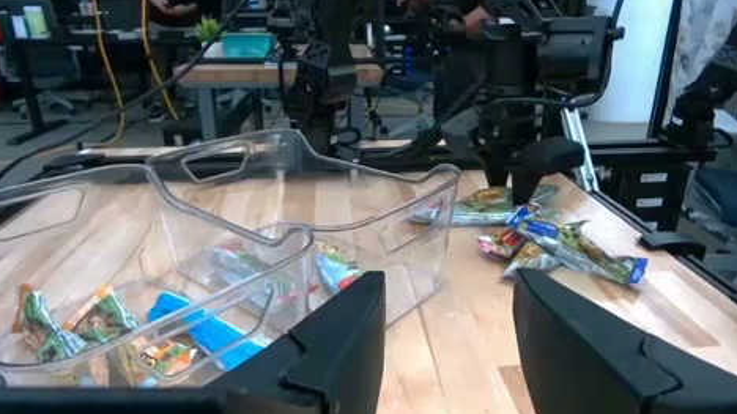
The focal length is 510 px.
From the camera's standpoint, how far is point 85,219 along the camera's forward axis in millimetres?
618

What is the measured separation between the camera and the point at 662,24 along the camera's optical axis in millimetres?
3114

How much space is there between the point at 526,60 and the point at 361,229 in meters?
0.31

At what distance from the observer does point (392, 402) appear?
1.082 ft

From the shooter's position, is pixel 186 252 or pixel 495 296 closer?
pixel 495 296

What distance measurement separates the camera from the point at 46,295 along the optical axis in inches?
18.32

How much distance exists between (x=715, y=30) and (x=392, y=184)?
2.65m

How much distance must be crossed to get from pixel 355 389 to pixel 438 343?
322 mm

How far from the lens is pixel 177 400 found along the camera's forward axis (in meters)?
0.04

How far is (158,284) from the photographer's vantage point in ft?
1.57

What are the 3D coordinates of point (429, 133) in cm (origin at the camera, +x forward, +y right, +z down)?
(77.6, 9.4, -11.3)

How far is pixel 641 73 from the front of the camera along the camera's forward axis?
129.75 inches

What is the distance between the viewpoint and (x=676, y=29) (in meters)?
2.88

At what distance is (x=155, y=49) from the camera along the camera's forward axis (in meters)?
3.62

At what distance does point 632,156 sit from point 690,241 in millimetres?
301

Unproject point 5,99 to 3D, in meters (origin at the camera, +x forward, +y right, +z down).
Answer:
(4.414, -2.991, -0.885)

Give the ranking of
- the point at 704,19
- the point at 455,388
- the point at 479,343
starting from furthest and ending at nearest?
1. the point at 704,19
2. the point at 479,343
3. the point at 455,388

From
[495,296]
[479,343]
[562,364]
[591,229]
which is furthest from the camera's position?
[591,229]

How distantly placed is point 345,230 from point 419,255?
0.09 meters

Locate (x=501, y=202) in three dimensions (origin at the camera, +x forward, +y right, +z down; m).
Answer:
(0.613, 0.163, -0.006)

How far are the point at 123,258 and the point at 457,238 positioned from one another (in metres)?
0.34

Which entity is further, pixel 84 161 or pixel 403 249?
pixel 84 161

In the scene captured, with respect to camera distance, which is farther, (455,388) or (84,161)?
(84,161)
